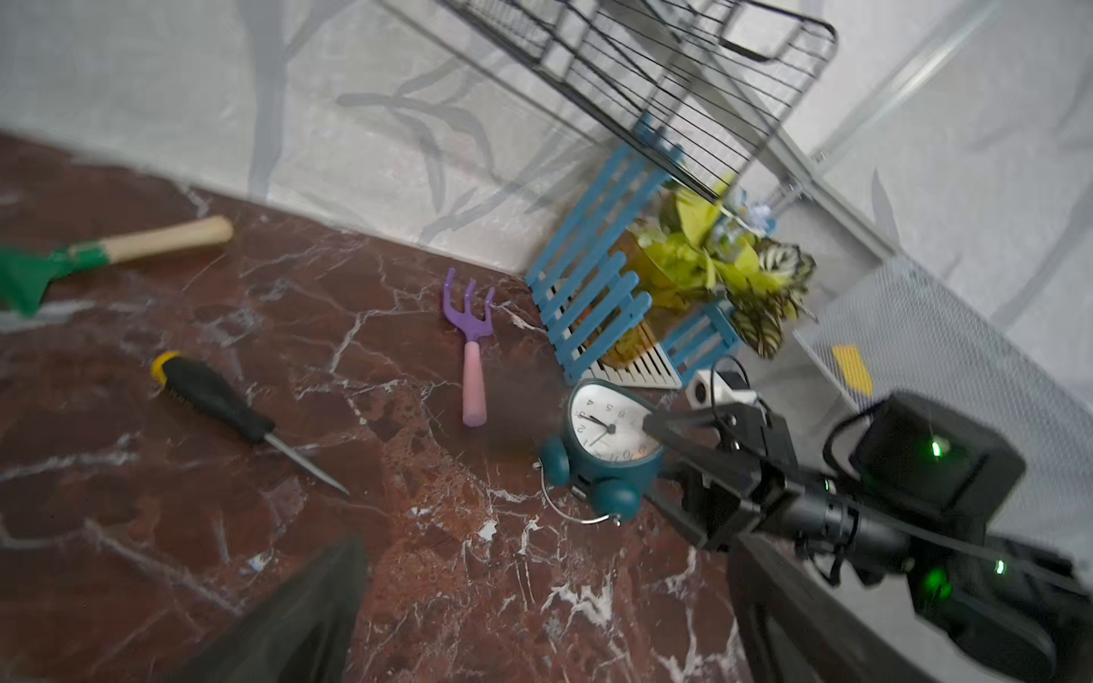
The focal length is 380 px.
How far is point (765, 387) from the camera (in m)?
0.773
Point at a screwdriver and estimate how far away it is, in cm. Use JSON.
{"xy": [191, 380], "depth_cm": 27.2}
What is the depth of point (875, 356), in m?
0.628
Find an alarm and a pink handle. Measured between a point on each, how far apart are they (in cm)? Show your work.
Alarm: pixel (605, 459), depth ≈ 27.5 cm
Pink handle: pixel (472, 357), depth ≈ 45.1 cm
Gap in the image plane ≈ 14.2 cm
Depth gap = 45.1 - 27.5 = 17.6 cm
Total distance = sqrt(gap in the image plane^2 + depth gap^2) = sqrt(14.2^2 + 17.6^2) = 22.6 cm
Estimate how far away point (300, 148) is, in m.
0.439
